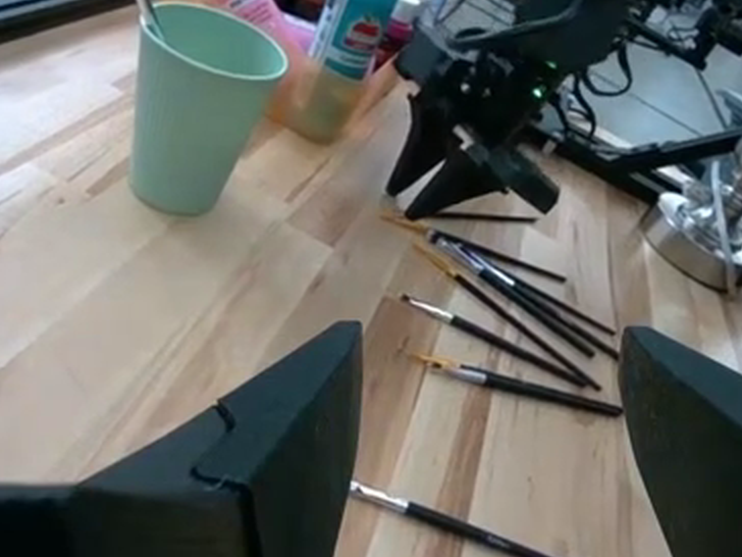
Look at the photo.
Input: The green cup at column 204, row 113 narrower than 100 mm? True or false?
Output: True
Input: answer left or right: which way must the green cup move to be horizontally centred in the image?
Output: Right
